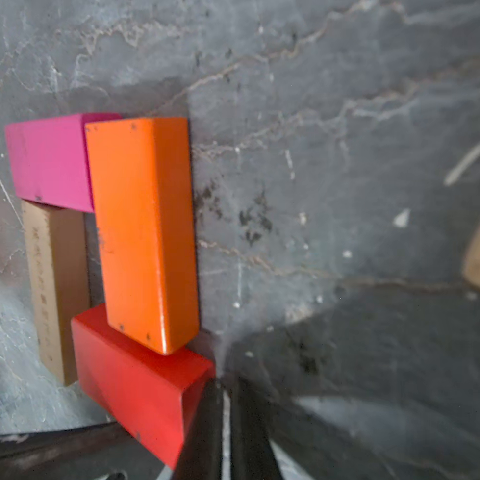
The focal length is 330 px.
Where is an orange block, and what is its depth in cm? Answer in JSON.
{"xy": [138, 151], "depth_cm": 8.4}
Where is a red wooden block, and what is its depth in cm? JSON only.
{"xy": [145, 386], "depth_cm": 10.2}
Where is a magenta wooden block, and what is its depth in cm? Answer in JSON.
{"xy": [47, 149], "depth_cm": 11.4}
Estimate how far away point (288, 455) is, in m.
0.071
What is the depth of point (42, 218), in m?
0.127
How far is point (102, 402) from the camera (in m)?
0.124
